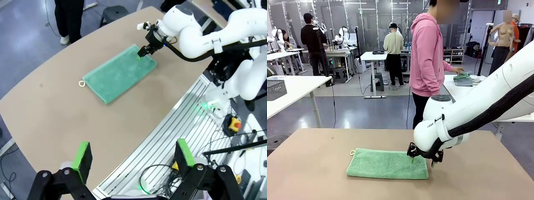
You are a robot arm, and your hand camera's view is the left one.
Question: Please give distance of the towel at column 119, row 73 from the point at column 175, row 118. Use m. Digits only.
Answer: 0.421

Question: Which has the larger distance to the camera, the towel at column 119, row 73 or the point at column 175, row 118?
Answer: point at column 175, row 118

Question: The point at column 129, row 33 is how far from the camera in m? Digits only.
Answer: 0.822

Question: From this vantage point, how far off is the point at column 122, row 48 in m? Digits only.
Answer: 0.775

